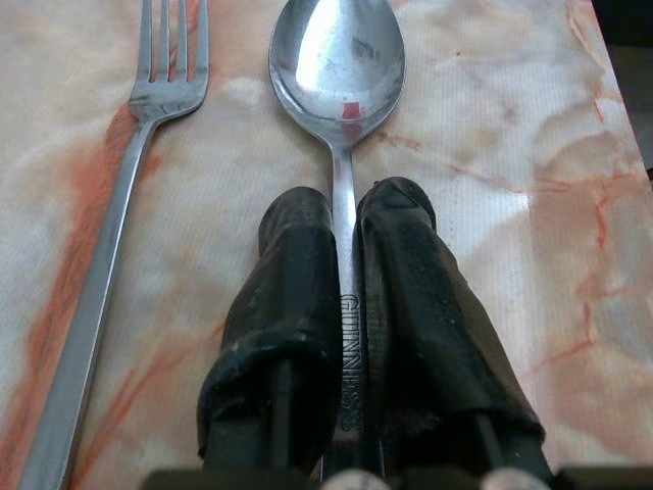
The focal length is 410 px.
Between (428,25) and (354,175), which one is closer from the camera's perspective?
(354,175)

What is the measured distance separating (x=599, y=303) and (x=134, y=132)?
0.430ft

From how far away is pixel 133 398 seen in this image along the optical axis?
8.4 cm

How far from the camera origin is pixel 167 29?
14.3 cm

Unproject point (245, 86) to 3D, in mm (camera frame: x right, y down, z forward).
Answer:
(-23, -48, 128)

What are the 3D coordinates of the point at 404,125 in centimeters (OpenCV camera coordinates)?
(2.5, -3.4, 12.3)

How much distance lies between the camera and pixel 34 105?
129mm

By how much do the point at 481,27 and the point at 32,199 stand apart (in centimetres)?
15.4

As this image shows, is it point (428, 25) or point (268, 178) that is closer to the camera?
point (268, 178)

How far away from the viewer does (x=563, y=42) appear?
144 millimetres

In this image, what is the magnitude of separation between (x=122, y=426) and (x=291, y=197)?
62 mm

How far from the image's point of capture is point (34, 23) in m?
0.152

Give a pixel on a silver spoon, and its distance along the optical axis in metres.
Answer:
(339,71), 0.132 metres

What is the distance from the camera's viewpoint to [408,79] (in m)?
0.132

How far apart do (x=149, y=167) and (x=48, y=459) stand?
0.236 feet

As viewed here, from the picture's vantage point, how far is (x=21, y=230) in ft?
0.342

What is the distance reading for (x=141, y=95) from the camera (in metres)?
0.127

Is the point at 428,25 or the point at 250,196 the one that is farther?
the point at 428,25
